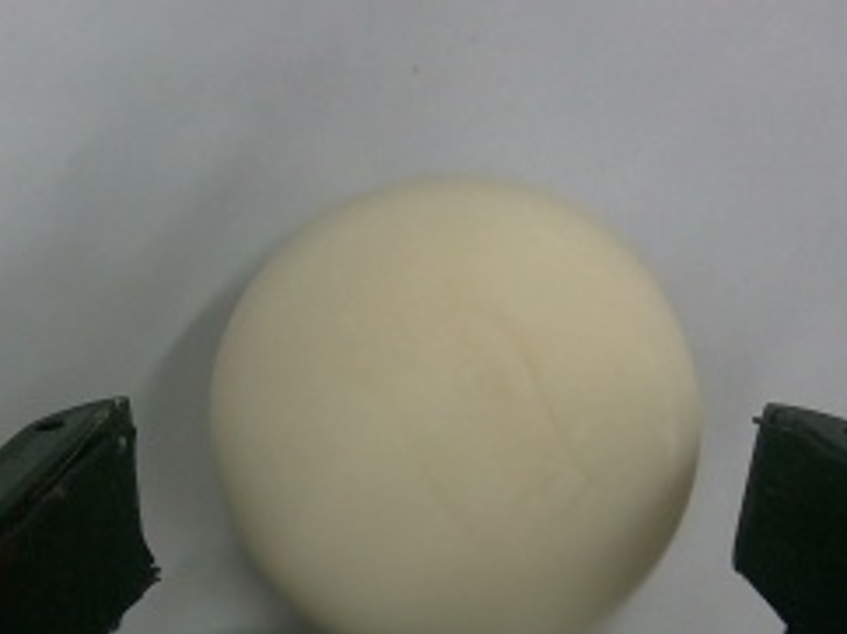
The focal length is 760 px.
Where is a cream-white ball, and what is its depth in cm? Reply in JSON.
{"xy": [456, 401], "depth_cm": 9.5}
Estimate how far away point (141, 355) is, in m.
0.133
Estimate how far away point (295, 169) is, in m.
0.136
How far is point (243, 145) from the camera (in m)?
0.136
